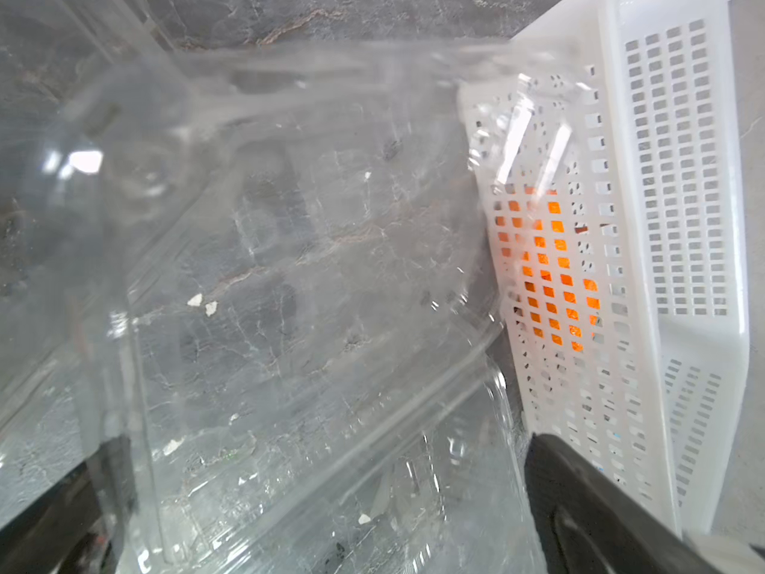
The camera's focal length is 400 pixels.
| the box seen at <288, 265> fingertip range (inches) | 4.1 |
